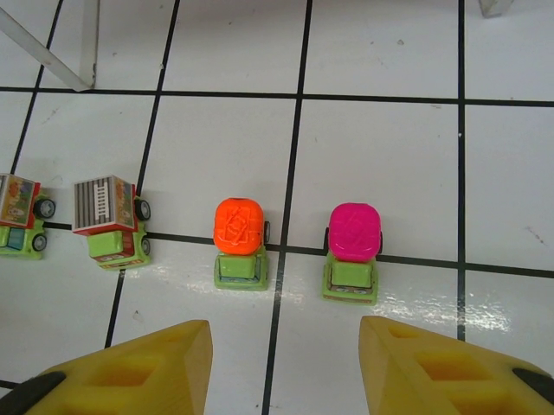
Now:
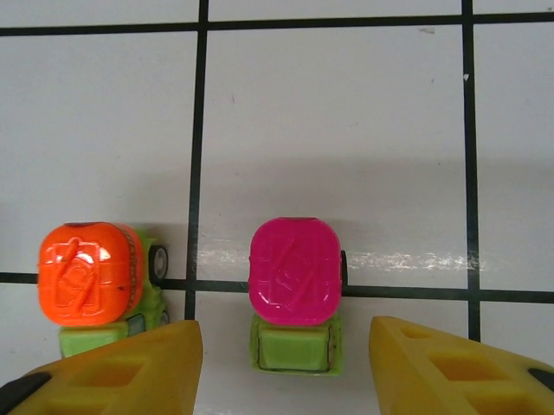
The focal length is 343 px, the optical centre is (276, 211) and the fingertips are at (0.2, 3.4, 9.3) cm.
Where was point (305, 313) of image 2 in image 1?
[360, 252]
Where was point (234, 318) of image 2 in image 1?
[308, 269]
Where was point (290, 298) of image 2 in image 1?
[352, 243]
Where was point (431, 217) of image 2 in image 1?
[435, 217]
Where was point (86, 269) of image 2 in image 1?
[242, 221]
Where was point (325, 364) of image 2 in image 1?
[369, 284]
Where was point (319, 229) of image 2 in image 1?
[370, 209]
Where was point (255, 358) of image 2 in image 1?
[328, 281]
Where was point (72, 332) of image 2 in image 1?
[228, 257]
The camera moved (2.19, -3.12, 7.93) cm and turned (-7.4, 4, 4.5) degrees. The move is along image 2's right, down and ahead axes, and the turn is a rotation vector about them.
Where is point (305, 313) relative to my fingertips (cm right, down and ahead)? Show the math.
In image 1: (360, 252)
Lens distortion: small
Corrected for the turn = (360, 252) rotated by (7.4, -4, -4.5) degrees = (336, 202)
Shift in y = 202 - 313 = -111 px
Pixels from centre = 202 - 211 = -9 px
Depth = (focal length × move down - pixels from centre × move ahead) / shift = (343 × (-3.12) - (-9) × 7.93) / (-111) = (-1070.16 - (-71.37)) / (-111) = -998.79 / (-111) = 9.0 cm
Right of the camera = (x - centre x) × depth / focal length = (305 - 276) × 9.0 / 343 = 0.8 cm
Down from the camera = (y - centre y) × depth / focal length = (313 - 211) × 9.0 / 343 = 2.7 cm
Offset = (right, down, depth) - fingertips = (0.8, 2.7, 9.0) - (0.2, 3.4, 9.3) = (0.6, -0.7, -0.3) cm
Is that point where the fingertips would close? yes
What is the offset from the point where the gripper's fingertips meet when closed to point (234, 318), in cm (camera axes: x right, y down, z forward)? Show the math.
In image 1: (308, 269)
Lens distortion: small
Corrected for the turn = (308, 269) rotated by (7.4, -4, -4.5) degrees = (286, 222)
Shift in y = 222 - 318 = -96 px
Pixels from centre = 222 - 211 = 11 px
Depth = (focal length × move down - pixels from centre × move ahead) / shift = (343 × (-3.12) - 11 × 7.93) / (-96) = (-1070.16 - 87.23) / (-96) = -1157.39 / (-96) = 12.1 cm
Right of the camera = (x - centre x) × depth / focal length = (234 - 276) × 12.1 / 343 = -1.5 cm
Down from the camera = (y - centre y) × depth / focal length = (318 - 211) × 12.1 / 343 = 3.8 cm
Offset = (right, down, depth) - fingertips = (-1.5, 3.8, 12.1) - (0.2, 3.4, 9.3) = (-1.7, 0.4, 2.8) cm
Is that point where the fingertips would close? no
